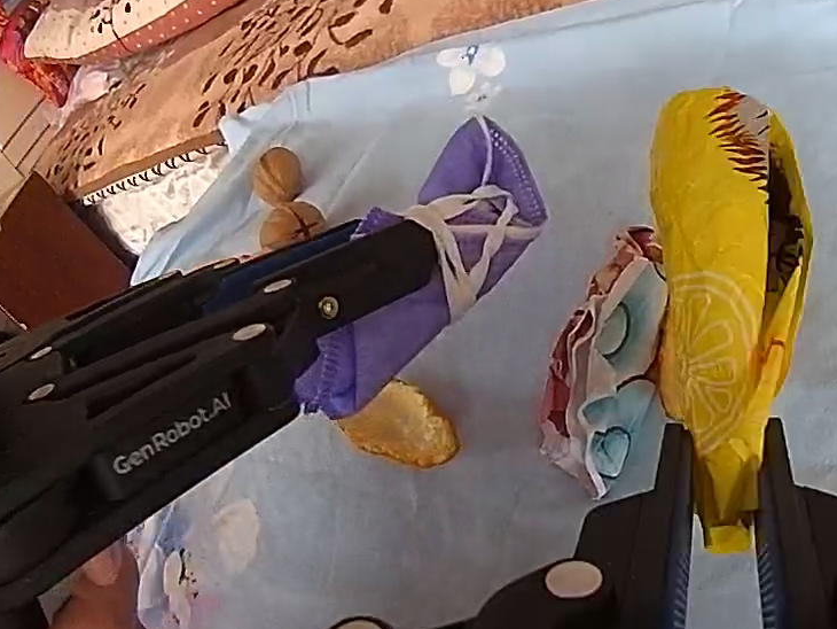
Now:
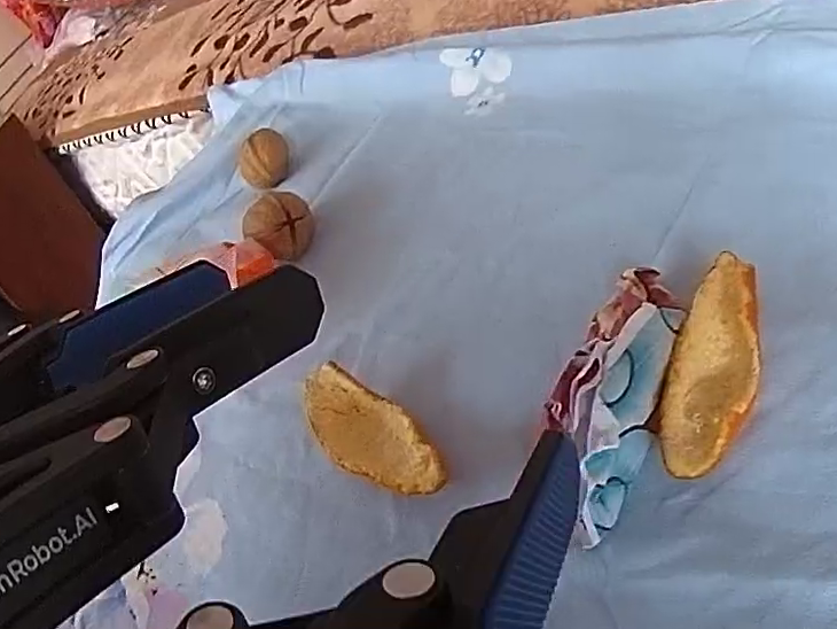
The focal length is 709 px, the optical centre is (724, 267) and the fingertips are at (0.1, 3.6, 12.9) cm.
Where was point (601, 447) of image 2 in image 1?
[598, 396]
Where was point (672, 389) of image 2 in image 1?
[670, 337]
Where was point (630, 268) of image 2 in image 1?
[624, 228]
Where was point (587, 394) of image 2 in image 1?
[583, 347]
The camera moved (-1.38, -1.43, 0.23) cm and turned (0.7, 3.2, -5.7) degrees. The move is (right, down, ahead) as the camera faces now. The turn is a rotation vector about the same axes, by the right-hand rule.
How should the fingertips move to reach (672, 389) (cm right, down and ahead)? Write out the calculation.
Match in image 1: (670, 337)
Lens distortion: small
With the camera's turn undone = (670, 337) rotated by (-0.7, -3.2, 5.7) degrees = (623, 338)
Parallax in y = 338 − 389 = -51 px
Pixels from centre = 338 − 267 = 71 px
Depth = (focal length × move down − pixels from centre × move ahead) ÷ parallax = (709 × (-1.43) − 71 × 0.23) ÷ (-51) = (-1013.87 − 16.33) ÷ (-51) = -1030.2 ÷ (-51) = 20.2 cm
Right of the camera = (x − centre x) × depth ÷ focal length = (672 − 724) × 20.2 ÷ 709 = -1.5 cm
Down from the camera = (y − centre y) × depth ÷ focal length = (389 − 267) × 20.2 ÷ 709 = 3.5 cm
From the fingertips = (right, down, depth) − fingertips = (-1.5, 3.5, 20.2) − (0.1, 3.6, 12.9) = (-1.6, -0.1, 7.3) cm
Between the fingers? no
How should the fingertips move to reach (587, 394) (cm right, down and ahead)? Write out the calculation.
Match in image 1: (583, 347)
Lens distortion: small
With the camera's turn undone = (583, 347) rotated by (-0.7, -3.2, 5.7) degrees = (533, 340)
Parallax in x = 533 − 587 = -54 px
Pixels from centre = 533 − 724 = -191 px
Depth = (focal length × move right − pixels from centre × move ahead) ÷ parallax = (709 × (-1.38) − (-191) × 0.23) ÷ (-54) = (-978.42 − (-43.93)) ÷ (-54) = -934.49 ÷ (-54) = 17.3 cm
Right of the camera = (x − centre x) × depth ÷ focal length = (587 − 724) × 17.3 ÷ 709 = -3.3 cm
Down from the camera = (y − centre y) × depth ÷ focal length = (394 − 267) × 17.3 ÷ 709 = 3.1 cm
From the fingertips = (right, down, depth) − fingertips = (-3.3, 3.1, 17.3) − (0.1, 3.6, 12.9) = (-3.4, -0.5, 4.4) cm
Between the fingers? no
